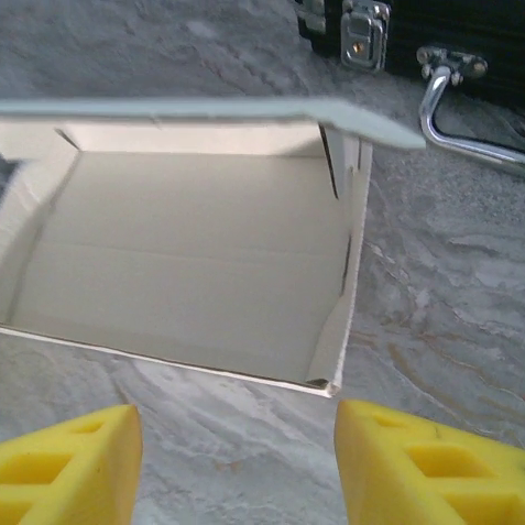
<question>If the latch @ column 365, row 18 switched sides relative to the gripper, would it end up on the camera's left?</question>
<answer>yes</answer>
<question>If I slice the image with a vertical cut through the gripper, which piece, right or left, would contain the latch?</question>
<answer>right</answer>
